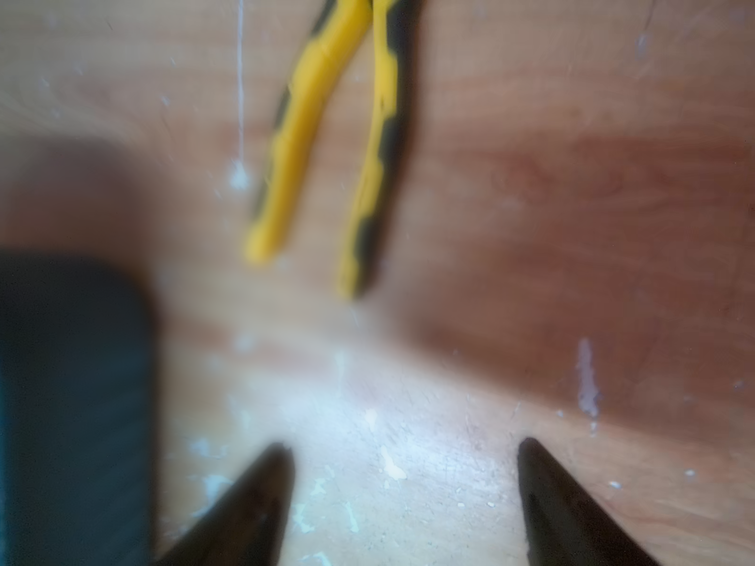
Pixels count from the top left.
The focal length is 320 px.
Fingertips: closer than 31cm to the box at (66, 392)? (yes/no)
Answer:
yes
